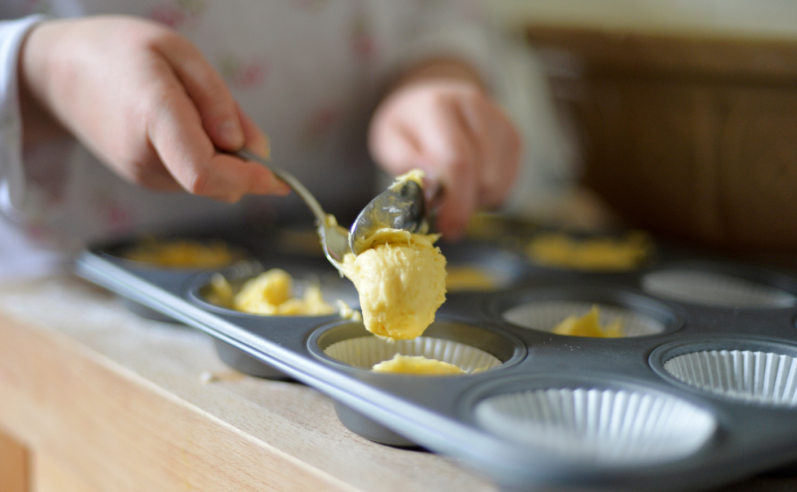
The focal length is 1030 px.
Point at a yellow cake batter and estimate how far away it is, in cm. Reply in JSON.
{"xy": [398, 278], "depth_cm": 31.7}
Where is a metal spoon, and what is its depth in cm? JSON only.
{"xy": [322, 219], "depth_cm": 34.2}
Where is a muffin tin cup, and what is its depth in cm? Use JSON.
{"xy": [591, 420], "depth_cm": 28.6}
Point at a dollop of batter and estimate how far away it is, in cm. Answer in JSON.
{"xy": [268, 295], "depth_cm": 36.9}
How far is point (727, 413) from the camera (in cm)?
27.8
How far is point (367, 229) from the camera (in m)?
0.329
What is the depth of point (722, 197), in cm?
47.0
